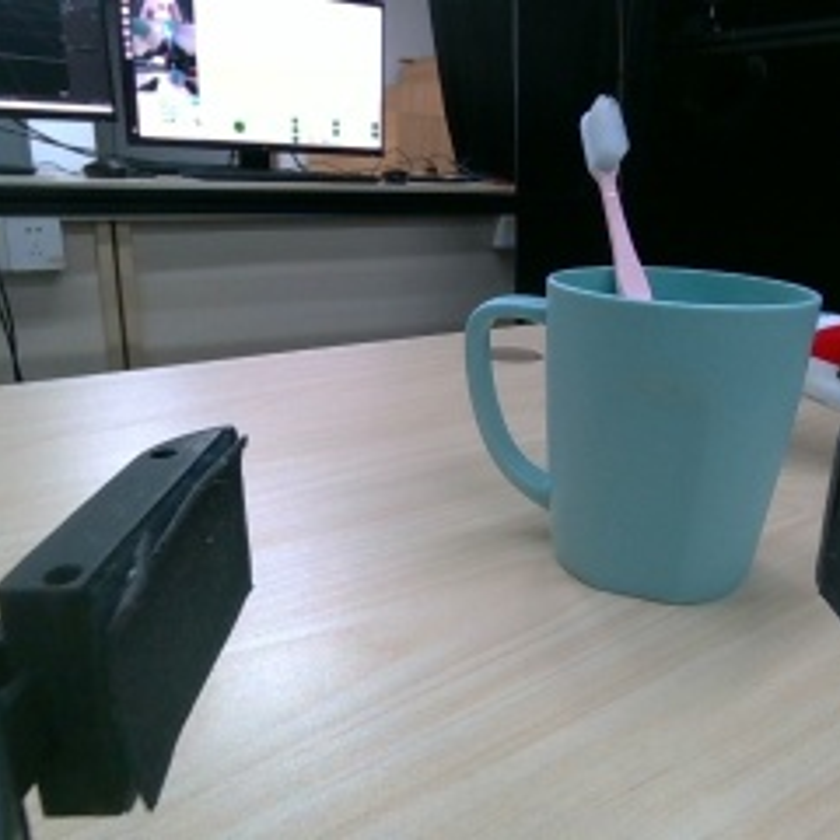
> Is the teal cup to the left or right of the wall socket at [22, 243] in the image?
Right.
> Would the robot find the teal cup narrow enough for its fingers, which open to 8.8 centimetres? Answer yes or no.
No.
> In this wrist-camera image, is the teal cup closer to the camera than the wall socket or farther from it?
Closer.
